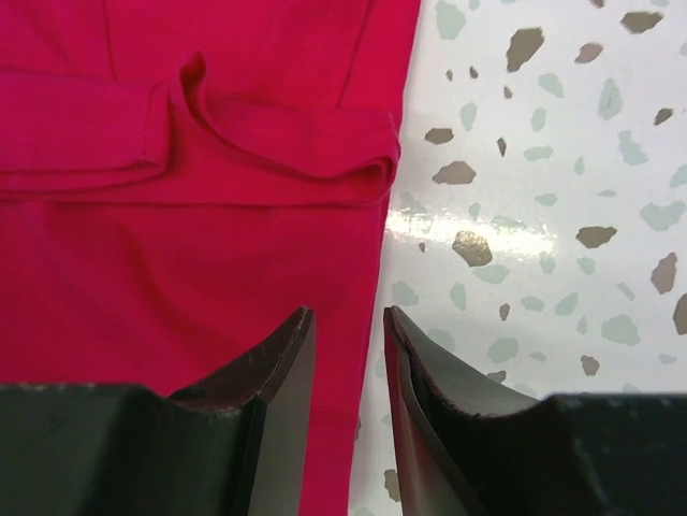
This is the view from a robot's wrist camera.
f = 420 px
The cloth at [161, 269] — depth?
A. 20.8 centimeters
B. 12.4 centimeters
A
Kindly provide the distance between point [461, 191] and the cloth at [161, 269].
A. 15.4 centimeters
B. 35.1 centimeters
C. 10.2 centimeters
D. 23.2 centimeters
A
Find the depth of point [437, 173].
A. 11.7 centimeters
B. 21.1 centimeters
B
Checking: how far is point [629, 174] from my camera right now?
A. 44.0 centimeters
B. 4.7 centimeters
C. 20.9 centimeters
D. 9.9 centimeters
C
